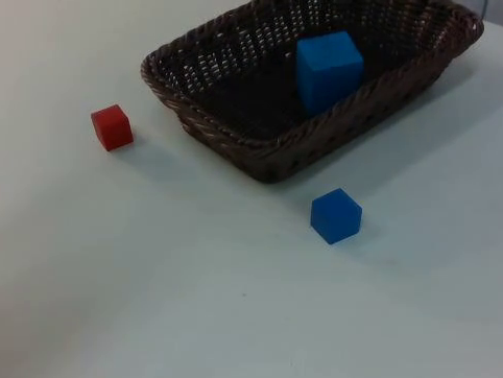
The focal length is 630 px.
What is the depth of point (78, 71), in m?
0.72
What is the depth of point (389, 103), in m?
0.59
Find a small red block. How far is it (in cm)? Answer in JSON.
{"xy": [111, 120], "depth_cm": 61.2}
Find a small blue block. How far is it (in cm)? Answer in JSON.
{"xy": [335, 211], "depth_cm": 50.9}
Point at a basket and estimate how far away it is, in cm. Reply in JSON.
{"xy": [224, 75], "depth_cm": 65.7}
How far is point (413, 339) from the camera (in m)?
0.46
